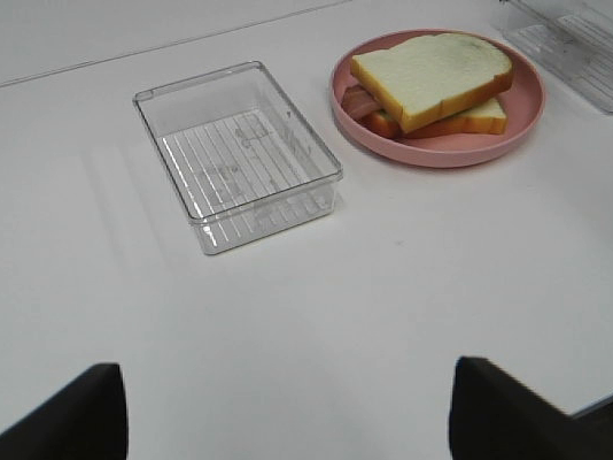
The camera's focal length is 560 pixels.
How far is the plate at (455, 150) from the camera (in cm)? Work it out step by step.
True size ≈ 20.4 cm
Edges: (331, 98), (544, 98)
Apparent size = 544 - 331 = 213 px
Distance = focal length · true size / apparent size = 560 · 20.4 / 213 = 53.6 cm
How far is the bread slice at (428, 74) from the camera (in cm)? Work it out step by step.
True size ≈ 13.3 cm
Edges: (374, 97), (496, 48)
Apparent size = √((496 - 374)² + (97 - 48)²) = 131 px
Distance = focal length · true size / apparent size = 560 · 13.3 / 131 = 56.9 cm
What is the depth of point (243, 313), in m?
0.435
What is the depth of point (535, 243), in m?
0.470
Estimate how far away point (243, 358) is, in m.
0.409
